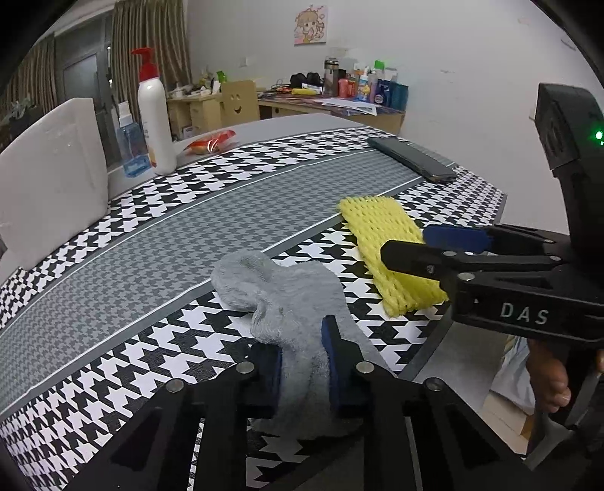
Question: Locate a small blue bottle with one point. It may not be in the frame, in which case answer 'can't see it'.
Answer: (130, 142)

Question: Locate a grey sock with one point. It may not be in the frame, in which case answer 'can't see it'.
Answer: (287, 298)

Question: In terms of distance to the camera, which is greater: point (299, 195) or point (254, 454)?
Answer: point (299, 195)

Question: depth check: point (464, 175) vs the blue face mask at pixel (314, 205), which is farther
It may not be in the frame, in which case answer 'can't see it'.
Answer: can't see it

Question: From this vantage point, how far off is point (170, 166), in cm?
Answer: 26.9

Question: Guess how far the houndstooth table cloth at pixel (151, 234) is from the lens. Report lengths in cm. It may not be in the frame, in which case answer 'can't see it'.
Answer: 18.5

